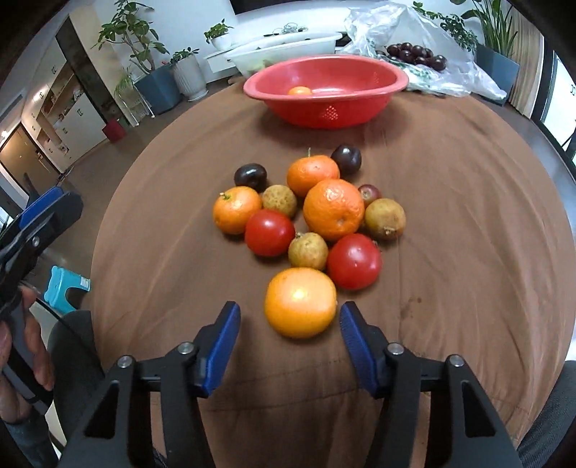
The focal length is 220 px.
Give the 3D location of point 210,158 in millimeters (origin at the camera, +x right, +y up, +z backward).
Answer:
(-92, 108, -233)

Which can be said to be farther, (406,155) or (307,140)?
(307,140)

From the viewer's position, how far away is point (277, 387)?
111 mm

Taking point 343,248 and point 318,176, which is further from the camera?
point 318,176

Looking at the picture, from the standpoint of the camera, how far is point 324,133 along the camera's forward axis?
0.699 feet

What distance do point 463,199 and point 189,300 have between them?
23.9 centimetres

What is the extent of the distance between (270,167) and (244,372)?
0.174 metres

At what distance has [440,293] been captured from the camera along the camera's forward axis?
0.115 metres

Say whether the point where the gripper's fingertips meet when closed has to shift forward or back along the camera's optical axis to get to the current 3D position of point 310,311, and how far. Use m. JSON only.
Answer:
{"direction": "back", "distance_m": 0.027}

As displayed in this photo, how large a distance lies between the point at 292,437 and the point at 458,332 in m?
0.119

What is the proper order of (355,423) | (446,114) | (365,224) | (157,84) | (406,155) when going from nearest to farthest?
(355,423) < (365,224) < (406,155) < (446,114) < (157,84)

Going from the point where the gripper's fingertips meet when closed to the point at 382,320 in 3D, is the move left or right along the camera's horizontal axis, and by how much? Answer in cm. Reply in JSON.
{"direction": "right", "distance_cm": 5.4}

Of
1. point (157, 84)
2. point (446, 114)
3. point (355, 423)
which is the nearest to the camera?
point (355, 423)

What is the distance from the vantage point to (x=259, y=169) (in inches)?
6.89

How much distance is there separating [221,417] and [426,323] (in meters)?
0.140

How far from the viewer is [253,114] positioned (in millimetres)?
271

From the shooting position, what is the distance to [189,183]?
0.219 metres

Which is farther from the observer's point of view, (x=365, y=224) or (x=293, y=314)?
(x=365, y=224)

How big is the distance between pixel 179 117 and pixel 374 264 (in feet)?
1.509

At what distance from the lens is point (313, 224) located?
13.2 centimetres

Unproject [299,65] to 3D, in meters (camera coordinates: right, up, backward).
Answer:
(0.016, 0.273, -0.241)

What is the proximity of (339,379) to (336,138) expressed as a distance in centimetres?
21.5

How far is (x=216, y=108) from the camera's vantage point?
32.1 centimetres

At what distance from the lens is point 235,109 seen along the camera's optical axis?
11.59 inches

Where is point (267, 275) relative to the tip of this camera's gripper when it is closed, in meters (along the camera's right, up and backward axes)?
(-0.016, 0.020, -0.019)

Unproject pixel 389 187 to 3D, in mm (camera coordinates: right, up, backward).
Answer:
(82, 52, -162)

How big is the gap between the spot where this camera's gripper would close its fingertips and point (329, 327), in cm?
2.5
